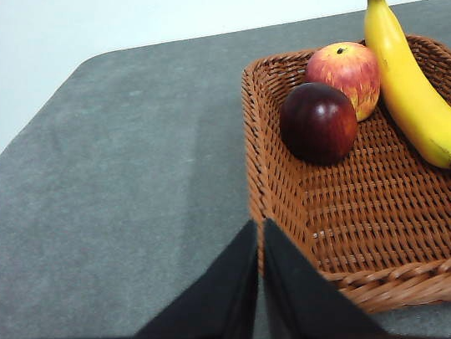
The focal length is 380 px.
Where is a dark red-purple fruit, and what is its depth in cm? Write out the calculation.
Pixel: (318, 120)
Opposite edges: (318, 82), (318, 164)
Size in pixels = 164 − 82 = 82 px
Actual size ≈ 6.8 cm
Distance = focal length × actual size / size in pixels = 380 × 6.8 / 82 = 31.5 cm
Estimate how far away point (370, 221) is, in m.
0.267
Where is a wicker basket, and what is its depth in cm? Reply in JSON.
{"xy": [397, 228], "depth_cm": 26.0}
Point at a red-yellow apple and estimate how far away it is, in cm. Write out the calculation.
Pixel: (344, 65)
Opposite edges: (318, 50), (378, 96)
Size in pixels = √((378 − 318)² + (96 − 50)²) = 76 px
Actual size ≈ 7.0 cm
Distance = focal length × actual size / size in pixels = 380 × 7.0 / 76 = 35.0 cm
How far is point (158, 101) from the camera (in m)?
0.496
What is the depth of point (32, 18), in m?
0.661
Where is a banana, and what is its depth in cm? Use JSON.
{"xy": [432, 125], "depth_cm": 28.8}
